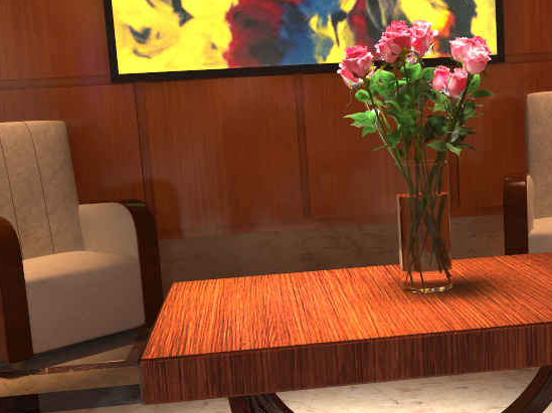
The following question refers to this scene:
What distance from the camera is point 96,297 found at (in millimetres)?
3782

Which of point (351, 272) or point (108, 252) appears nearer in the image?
point (351, 272)

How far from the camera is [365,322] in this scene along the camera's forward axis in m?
1.74

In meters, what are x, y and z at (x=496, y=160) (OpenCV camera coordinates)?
(1.18, -0.25, 4.68)

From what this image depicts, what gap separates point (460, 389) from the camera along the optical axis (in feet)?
9.51

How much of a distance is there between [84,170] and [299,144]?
1.09 meters

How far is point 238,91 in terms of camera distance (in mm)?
4605

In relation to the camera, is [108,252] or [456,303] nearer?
[456,303]

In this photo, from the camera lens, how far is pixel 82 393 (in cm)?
323

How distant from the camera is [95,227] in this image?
4.13m

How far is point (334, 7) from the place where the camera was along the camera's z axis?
451 cm

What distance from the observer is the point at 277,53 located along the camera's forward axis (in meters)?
4.53

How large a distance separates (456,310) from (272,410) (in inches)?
23.2

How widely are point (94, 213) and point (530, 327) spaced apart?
2824 mm

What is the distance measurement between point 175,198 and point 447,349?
3162mm

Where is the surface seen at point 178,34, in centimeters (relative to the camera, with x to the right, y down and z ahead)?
(-47, -85, 450)

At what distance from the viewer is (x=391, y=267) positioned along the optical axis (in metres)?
2.29

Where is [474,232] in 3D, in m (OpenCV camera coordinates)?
(1.07, 0.14, 4.76)

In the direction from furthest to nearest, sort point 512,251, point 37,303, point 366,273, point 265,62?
point 265,62
point 512,251
point 37,303
point 366,273

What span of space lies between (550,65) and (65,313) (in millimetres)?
2751

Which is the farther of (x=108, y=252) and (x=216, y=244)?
(x=216, y=244)

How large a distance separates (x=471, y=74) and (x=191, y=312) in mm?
780

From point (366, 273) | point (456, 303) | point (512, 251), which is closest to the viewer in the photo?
point (456, 303)
